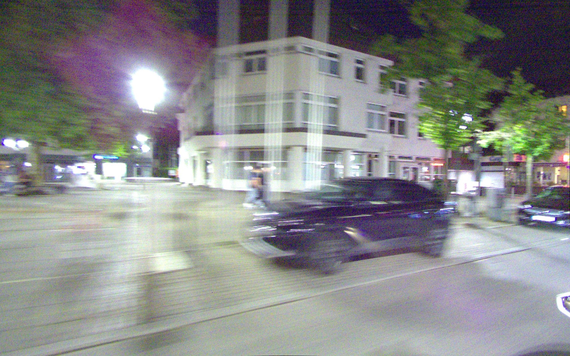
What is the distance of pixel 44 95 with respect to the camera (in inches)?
517

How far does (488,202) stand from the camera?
11.6 meters

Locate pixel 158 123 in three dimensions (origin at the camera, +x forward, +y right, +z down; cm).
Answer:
(2395, -1055, -444)

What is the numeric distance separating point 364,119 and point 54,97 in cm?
2058

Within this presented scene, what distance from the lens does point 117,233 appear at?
7164 millimetres

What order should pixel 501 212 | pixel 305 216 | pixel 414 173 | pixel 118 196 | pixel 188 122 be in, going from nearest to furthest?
pixel 305 216, pixel 501 212, pixel 118 196, pixel 414 173, pixel 188 122

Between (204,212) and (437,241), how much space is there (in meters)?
8.22

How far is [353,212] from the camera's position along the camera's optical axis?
4797 millimetres

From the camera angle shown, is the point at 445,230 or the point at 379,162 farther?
the point at 379,162

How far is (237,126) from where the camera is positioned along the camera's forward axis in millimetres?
23453

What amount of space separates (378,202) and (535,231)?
6.86 m

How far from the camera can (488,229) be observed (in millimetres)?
9037

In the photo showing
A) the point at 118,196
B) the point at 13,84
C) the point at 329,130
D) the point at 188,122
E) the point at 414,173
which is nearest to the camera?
the point at 13,84

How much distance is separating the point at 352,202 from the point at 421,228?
166 centimetres

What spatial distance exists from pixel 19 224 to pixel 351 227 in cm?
892

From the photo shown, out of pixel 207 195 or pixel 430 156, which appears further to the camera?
pixel 430 156

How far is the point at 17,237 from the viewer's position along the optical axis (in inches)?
252

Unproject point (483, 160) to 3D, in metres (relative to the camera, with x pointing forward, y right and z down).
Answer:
(33.72, 22.65, -2.14)

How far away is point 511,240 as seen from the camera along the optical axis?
7533mm

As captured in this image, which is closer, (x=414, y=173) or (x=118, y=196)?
(x=118, y=196)

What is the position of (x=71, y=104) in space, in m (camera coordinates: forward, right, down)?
(14.58, -10.76, -3.64)

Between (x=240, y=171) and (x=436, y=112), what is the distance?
1708 cm

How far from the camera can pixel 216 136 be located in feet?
72.0
